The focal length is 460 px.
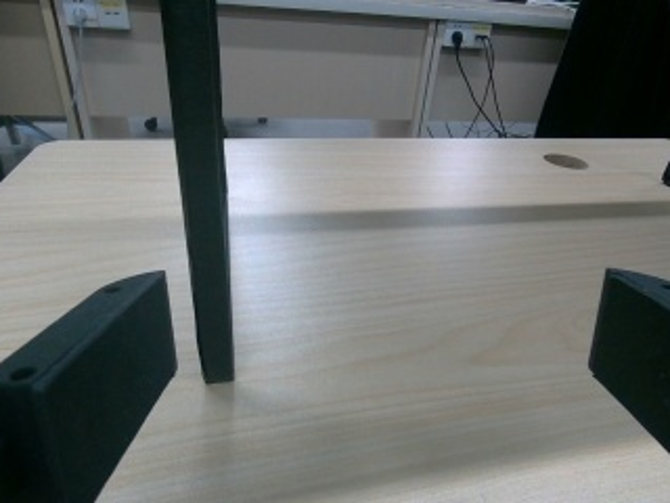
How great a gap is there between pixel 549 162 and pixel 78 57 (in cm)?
151.6

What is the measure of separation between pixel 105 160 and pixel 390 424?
344 millimetres

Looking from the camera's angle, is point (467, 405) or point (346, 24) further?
point (346, 24)

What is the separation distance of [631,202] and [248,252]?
1.053ft

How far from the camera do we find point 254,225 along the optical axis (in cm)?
30.3

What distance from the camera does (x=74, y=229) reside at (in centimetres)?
29.0

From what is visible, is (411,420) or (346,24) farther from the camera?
(346,24)

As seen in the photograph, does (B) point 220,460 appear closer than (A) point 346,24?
Yes

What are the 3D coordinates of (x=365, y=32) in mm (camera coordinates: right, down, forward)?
(93, -660, 1365)

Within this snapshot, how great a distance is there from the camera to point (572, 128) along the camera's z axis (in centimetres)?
137.0

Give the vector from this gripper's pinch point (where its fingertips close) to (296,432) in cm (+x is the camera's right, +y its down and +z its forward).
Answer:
(-2.6, 5.9, 5.3)

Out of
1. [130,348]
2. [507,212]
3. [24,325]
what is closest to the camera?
[130,348]

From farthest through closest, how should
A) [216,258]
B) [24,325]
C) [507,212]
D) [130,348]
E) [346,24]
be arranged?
[346,24]
[507,212]
[24,325]
[216,258]
[130,348]

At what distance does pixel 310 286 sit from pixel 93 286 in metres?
0.114

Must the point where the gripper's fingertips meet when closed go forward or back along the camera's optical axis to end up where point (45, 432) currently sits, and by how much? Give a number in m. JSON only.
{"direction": "back", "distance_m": 0.055}

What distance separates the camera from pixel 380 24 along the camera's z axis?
4.467ft

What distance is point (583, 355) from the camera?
0.691ft

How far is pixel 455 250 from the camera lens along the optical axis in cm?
28.9

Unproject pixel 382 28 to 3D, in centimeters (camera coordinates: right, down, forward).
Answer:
(14.4, -67.6, 137.0)

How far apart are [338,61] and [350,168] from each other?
1117 millimetres

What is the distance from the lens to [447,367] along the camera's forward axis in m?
0.199

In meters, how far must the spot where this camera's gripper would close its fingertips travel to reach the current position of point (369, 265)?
0.154

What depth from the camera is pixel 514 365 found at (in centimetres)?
20.2

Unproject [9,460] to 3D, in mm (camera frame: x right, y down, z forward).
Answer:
(-41, 26, 58)

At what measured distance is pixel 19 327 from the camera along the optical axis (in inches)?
8.28

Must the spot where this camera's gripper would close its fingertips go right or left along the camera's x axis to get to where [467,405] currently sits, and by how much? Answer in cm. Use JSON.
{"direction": "right", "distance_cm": 4.1}

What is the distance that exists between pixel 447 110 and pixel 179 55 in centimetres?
160.6
